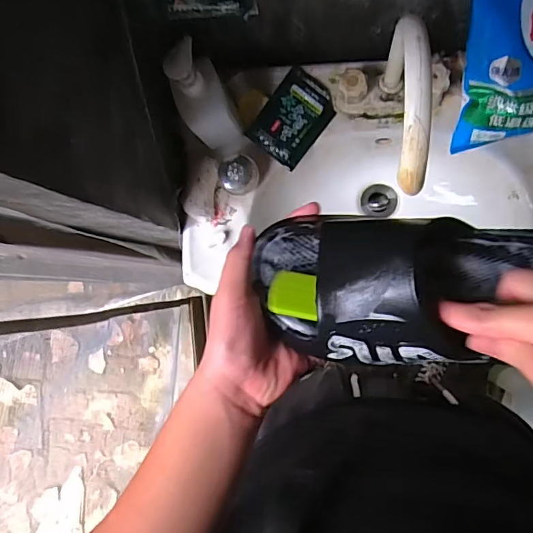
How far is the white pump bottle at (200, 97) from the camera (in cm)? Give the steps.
Edge pixels: (174, 46), (232, 157)
Actual size ≈ 16.1 cm
Size in the image = sqrt((232 - 174)^2 + (157 - 46)^2) = 125 px
Focal length ≈ 460 px
Distance from the camera = focal length * actual size / size in the image = 460 * 16.1 / 125 = 59.2 cm
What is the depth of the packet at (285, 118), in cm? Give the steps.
Edge pixels: (321, 81), (267, 154)
Actual size ≈ 13.1 cm
Size in the image = sqrt((321 - 267)^2 + (154 - 81)^2) = 91 px
Distance from the camera = focal length * actual size / size in the image = 460 * 13.1 / 91 = 66.2 cm
